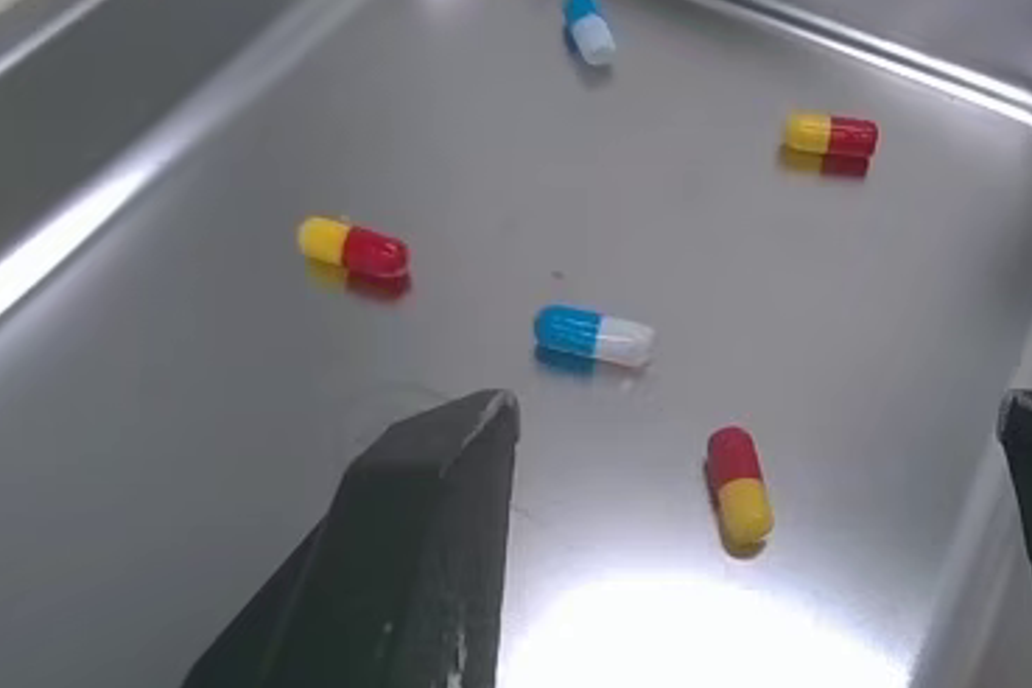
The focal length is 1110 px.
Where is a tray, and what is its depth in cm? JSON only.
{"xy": [68, 404], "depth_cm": 16.9}
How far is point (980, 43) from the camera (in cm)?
23.4
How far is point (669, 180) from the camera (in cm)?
21.2
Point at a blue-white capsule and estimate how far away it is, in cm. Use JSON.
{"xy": [591, 40], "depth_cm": 23.0}
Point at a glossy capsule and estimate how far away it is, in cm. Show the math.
Position in the image: (367, 253)
Edges: (301, 232), (407, 267)
Span in the image = √((407 − 301)² + (267 − 232)²) = 112 px
True span ≈ 2.0 cm
Depth = focal length × true span ÷ span in the image = 1110 × 2.0 ÷ 112 = 19.8 cm
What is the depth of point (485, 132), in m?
0.216
